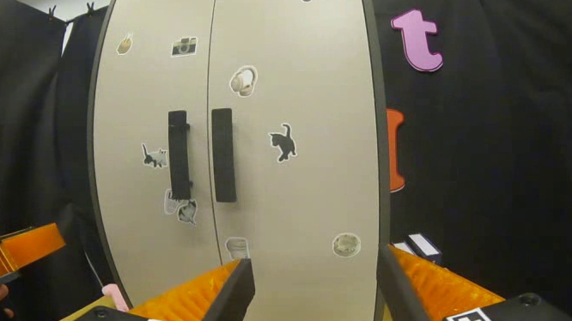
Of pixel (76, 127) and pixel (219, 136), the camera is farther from pixel (76, 127).
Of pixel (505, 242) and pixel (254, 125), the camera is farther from pixel (505, 242).
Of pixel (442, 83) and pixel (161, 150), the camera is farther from pixel (442, 83).
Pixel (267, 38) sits 40.7 cm from the camera.
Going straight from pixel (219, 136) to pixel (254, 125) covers 5.9 cm.
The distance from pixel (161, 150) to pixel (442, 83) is 95.7 cm.
